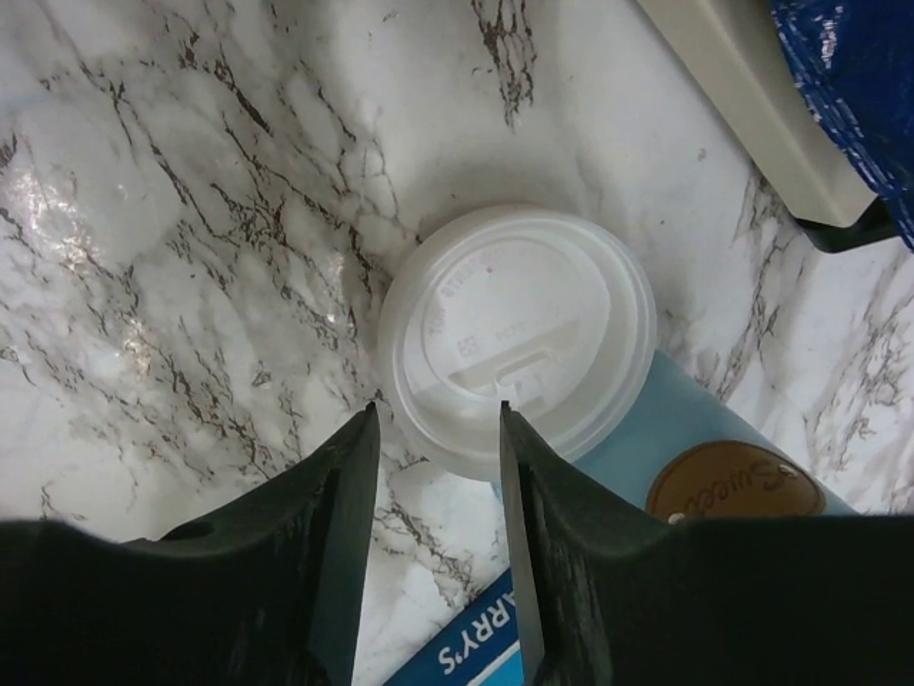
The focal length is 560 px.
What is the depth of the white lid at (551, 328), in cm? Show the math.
Real span ≈ 9.5 cm
Endpoints: (379, 372), (653, 302)
Span in pixels = √((653 − 379)² + (372 − 302)²) = 283 px
Distance = focal length × real span ÷ span in pixels = 560 × 9.5 ÷ 283 = 18.8 cm
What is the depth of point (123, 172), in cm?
14.7
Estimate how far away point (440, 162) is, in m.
0.176
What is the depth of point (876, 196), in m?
0.196
